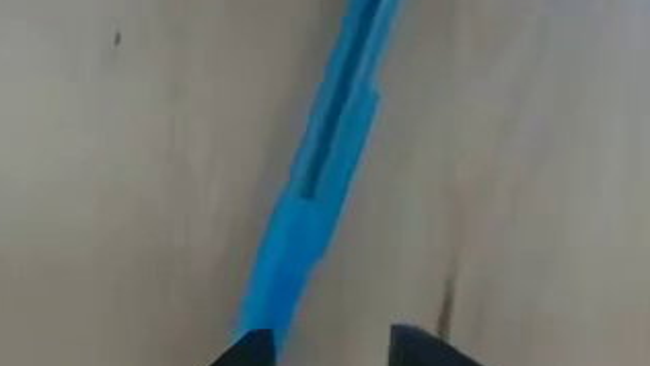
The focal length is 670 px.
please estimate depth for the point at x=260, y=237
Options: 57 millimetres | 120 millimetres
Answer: 120 millimetres
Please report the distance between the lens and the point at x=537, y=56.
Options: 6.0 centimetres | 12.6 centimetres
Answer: 12.6 centimetres
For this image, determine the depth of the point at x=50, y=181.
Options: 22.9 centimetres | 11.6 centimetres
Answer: 11.6 centimetres
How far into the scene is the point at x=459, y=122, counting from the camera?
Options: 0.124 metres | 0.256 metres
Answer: 0.124 metres
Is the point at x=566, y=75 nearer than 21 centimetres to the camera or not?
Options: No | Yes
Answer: Yes
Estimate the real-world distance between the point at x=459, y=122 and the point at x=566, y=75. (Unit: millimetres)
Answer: 21 millimetres
